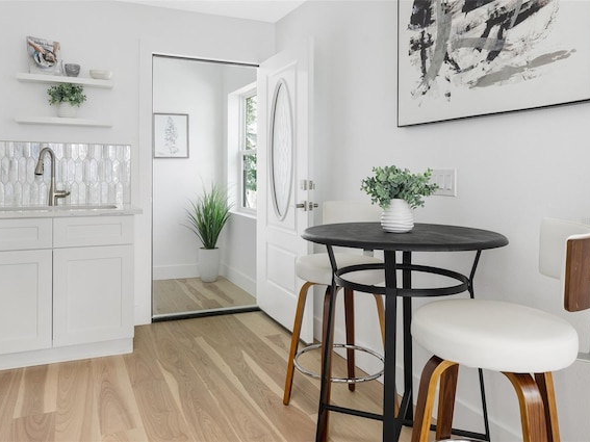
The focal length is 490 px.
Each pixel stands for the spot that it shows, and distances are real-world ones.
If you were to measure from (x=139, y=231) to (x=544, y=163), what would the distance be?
2809 millimetres

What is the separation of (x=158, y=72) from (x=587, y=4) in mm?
4390

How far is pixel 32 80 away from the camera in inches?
130

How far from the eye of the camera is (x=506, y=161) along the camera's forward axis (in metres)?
1.96

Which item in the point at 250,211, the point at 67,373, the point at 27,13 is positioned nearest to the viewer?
the point at 67,373

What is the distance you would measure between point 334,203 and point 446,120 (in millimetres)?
714

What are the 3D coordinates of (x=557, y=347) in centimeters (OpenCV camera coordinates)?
(66, 32, 125)

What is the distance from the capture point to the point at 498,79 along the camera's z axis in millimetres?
1933

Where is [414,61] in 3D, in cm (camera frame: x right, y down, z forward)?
(57, -76, 238)

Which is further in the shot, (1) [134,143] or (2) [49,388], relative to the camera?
(1) [134,143]

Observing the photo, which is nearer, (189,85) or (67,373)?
(67,373)

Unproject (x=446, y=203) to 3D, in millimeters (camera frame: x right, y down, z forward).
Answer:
(691, -81, 2262)

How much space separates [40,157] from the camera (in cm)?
326

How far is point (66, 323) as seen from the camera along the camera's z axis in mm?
2948

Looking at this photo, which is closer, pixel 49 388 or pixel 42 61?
pixel 49 388

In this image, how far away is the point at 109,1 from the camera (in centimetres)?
354

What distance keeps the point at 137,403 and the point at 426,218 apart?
1690 millimetres

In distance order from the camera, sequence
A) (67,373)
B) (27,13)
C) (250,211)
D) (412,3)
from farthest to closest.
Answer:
(250,211) > (27,13) > (67,373) > (412,3)

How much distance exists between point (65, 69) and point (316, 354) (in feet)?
8.49

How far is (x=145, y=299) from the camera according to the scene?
3.73 m

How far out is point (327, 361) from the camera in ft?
6.56

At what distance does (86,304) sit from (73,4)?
2096mm

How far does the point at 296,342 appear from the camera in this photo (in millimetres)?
2391
